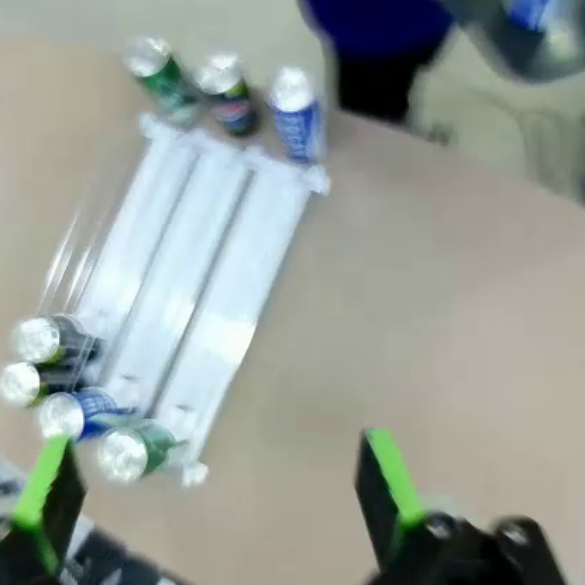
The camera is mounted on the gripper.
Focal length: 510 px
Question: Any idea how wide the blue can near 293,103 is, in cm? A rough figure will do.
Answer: Roughly 5 centimetres

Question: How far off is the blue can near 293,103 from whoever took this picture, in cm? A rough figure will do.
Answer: Roughly 47 centimetres

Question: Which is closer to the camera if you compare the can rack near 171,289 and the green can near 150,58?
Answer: The green can

